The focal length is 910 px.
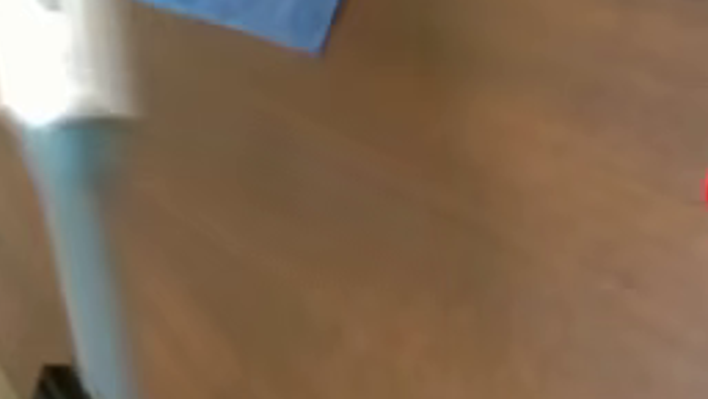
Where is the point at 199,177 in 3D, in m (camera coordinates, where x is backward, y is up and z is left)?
(-0.508, 0.012, 0.088)

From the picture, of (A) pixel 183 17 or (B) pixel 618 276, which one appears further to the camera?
(A) pixel 183 17

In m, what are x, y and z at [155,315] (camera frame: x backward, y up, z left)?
(-0.520, -0.068, 0.117)

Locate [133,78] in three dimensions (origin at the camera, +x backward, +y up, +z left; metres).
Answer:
(-0.578, 0.078, 0.144)

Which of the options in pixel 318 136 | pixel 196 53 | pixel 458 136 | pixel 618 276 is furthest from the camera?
pixel 196 53

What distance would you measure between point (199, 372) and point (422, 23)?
22.0cm

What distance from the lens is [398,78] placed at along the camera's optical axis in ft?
1.326

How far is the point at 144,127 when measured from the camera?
560 mm

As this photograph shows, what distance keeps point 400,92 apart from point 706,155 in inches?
5.49

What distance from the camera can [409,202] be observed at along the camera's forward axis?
38.9 cm

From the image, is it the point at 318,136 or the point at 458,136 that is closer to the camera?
the point at 458,136

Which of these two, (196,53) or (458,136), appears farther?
(196,53)

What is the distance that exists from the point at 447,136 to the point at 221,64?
177mm

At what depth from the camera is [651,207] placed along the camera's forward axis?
1.019ft

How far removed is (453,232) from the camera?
36.9 centimetres

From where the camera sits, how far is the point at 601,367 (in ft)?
1.028

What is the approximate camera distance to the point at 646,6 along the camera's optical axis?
32.5 centimetres

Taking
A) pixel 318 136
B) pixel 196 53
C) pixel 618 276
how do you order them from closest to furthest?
pixel 618 276 → pixel 318 136 → pixel 196 53

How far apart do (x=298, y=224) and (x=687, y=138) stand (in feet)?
0.620

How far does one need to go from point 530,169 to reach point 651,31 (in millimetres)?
62

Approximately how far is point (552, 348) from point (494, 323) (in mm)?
26

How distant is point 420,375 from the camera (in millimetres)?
369

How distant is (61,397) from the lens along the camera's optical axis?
0.547 meters
